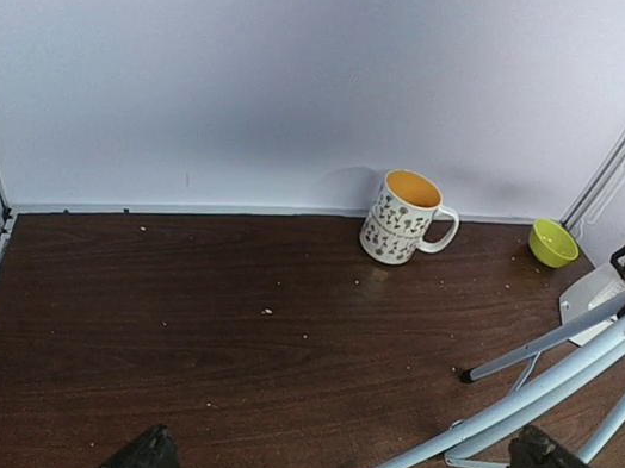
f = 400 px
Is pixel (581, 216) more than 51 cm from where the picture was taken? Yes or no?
yes

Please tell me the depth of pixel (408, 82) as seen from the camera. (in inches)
Estimated at 21.3 in.

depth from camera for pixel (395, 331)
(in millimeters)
Somewhere near 509 mm.

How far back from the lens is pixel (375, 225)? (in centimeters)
56.7 cm or so.

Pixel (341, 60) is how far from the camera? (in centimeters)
49.6 cm or so.

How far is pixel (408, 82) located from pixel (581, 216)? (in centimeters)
Roughly 63.4 cm in a straight line.

